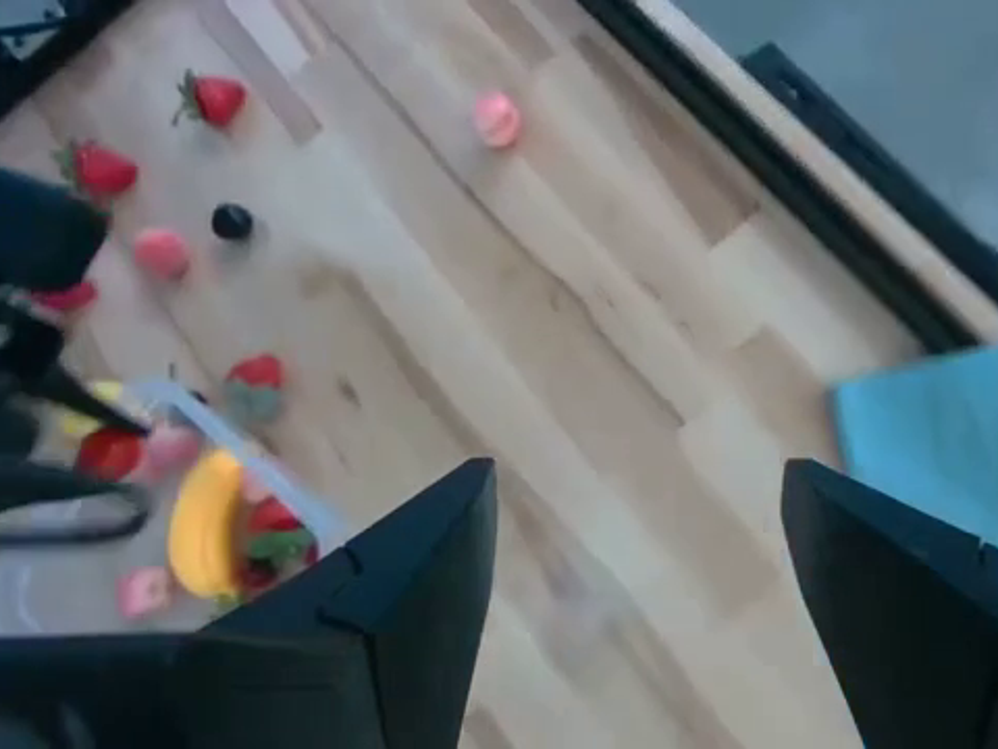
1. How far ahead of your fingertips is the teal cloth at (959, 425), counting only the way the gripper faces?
22.4 cm.
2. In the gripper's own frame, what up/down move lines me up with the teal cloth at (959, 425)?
Down: 9.5 cm.
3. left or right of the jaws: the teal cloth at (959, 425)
Right.
